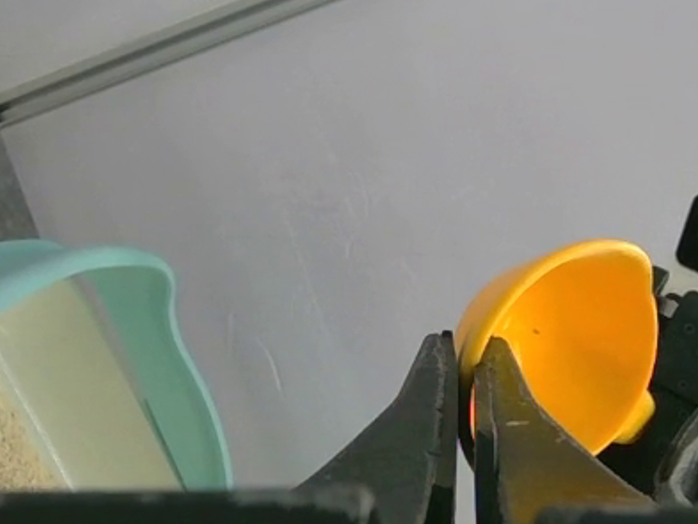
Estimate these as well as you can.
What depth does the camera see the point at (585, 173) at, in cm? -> 78.0 cm.
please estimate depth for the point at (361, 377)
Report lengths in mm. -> 856 mm.
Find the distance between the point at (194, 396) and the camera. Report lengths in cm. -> 70.1 cm.
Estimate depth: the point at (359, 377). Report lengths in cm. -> 85.7 cm.
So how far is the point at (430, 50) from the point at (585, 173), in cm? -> 20.7 cm.
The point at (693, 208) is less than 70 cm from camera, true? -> Yes.
